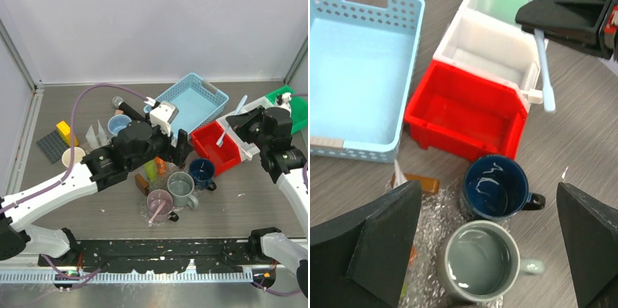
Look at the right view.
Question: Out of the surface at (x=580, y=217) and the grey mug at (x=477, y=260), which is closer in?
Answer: the surface at (x=580, y=217)

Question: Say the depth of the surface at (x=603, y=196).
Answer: 47.3 centimeters

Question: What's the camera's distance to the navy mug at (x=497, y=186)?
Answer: 43.2 centimeters

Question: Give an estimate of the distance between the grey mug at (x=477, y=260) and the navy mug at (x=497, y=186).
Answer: 11.3 centimeters

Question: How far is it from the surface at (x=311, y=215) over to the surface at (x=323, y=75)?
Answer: 23.7 centimeters

